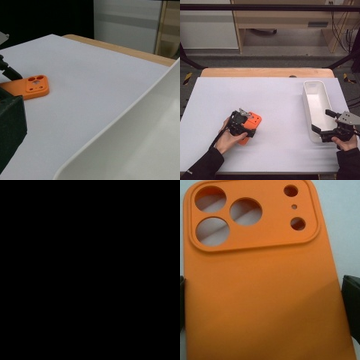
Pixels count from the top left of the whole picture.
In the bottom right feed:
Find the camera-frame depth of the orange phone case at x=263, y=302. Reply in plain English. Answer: Around 8.3 centimetres.
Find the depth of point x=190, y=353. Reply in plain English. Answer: Around 7.5 centimetres.
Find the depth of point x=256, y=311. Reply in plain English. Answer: Around 8.2 centimetres.
